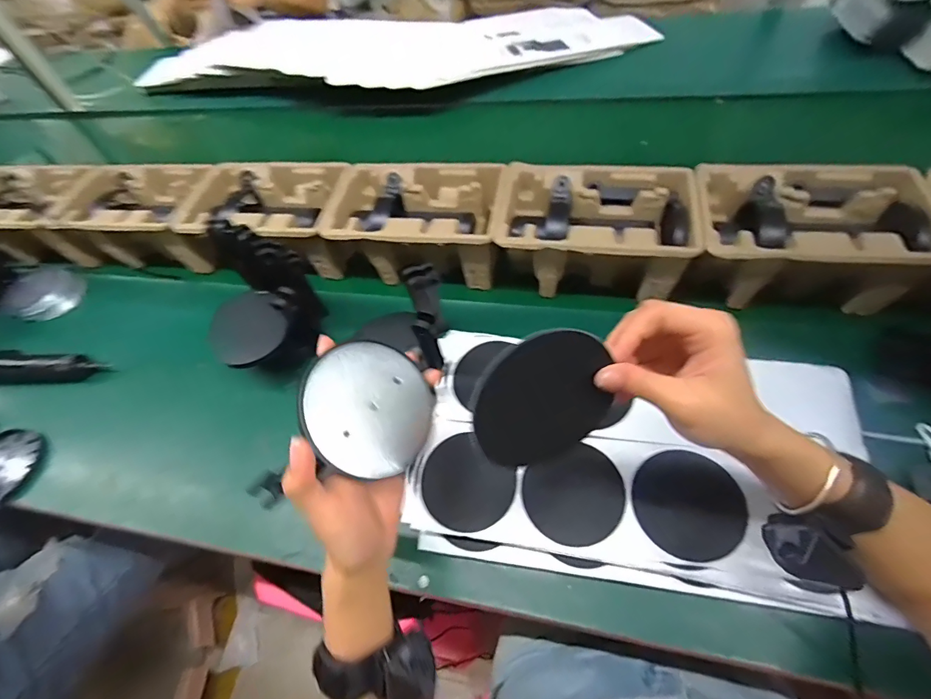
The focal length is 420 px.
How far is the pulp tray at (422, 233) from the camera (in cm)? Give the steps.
Edge pixels: (318, 227), (490, 227)
Actual size ≈ 23.5 cm
Apparent size = 490 - 318 = 172 px
Depth = focal length · actual size / apparent size = 420 · 23.5 / 172 = 57.4 cm
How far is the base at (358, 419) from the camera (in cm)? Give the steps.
Edge pixels: (366, 341), (366, 480)
Actual size ≈ 9.9 cm
Apparent size = 480 - 341 = 139 px
Depth = focal length · actual size / apparent size = 420 · 9.9 / 139 = 29.9 cm
